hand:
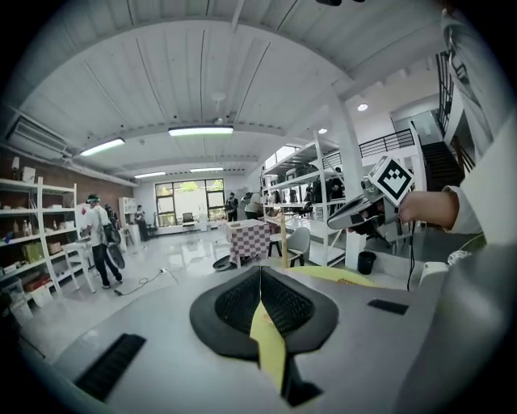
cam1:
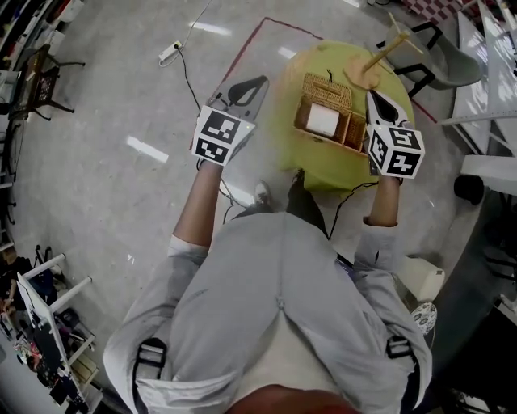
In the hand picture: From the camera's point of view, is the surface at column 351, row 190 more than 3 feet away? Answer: Yes.
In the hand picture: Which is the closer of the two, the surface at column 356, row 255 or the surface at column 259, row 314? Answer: The surface at column 259, row 314.
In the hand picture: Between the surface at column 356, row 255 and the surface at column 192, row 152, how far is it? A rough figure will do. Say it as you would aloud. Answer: Fifteen feet.
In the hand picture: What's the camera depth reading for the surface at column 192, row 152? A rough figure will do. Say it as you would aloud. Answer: Eleven feet.
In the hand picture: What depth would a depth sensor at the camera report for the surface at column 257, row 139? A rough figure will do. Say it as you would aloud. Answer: Eleven feet.
